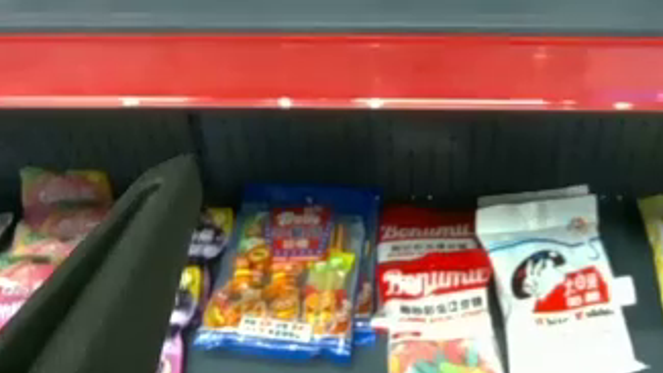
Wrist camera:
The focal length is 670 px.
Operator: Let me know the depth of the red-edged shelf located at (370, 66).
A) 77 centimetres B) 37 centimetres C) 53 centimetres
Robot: B)
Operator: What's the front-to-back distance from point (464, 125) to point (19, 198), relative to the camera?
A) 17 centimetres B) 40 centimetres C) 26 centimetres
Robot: A)
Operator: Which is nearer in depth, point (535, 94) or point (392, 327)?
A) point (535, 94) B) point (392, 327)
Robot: A)
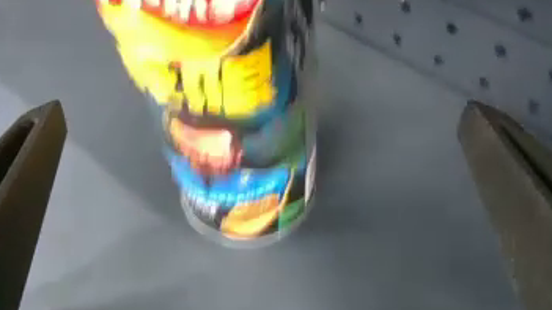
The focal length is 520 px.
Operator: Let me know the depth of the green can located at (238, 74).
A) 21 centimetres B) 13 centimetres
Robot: B)
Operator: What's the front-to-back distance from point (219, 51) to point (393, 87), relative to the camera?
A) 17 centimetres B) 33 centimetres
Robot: A)
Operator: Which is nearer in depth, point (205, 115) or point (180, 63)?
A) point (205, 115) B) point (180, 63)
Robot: B)
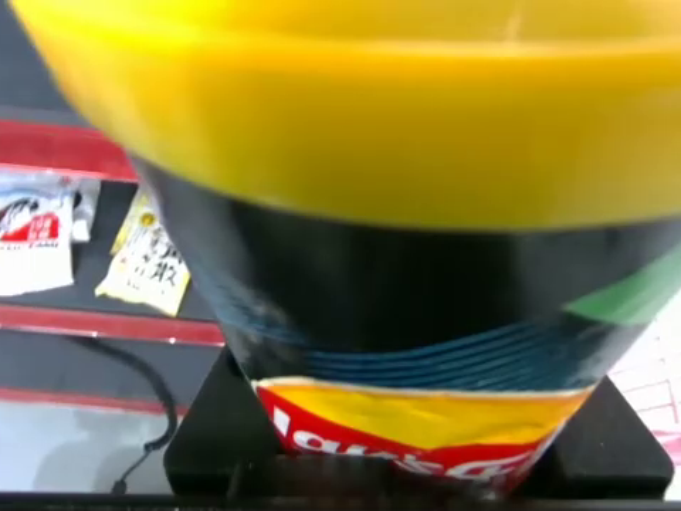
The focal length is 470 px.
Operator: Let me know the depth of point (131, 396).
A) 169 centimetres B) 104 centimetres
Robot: B)
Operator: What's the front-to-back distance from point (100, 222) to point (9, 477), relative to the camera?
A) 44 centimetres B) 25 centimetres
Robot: B)
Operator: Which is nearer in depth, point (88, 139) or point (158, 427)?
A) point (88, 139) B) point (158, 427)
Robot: A)
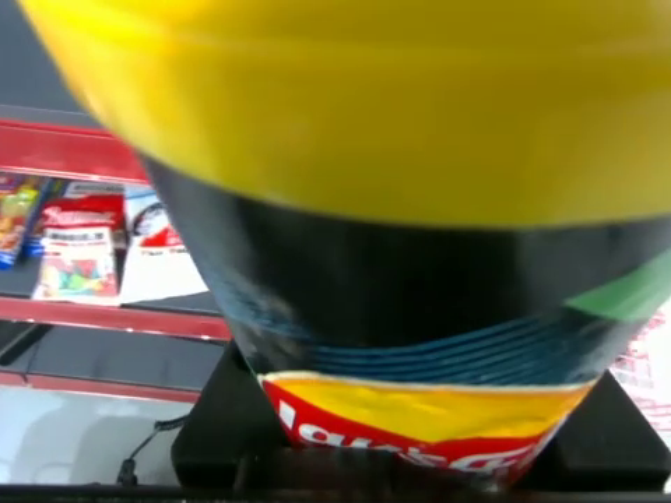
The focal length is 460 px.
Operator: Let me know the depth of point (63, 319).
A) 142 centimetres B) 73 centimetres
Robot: B)
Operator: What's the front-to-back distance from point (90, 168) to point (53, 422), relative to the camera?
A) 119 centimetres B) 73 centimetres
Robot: B)
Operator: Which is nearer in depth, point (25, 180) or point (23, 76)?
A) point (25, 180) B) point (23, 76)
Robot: B)
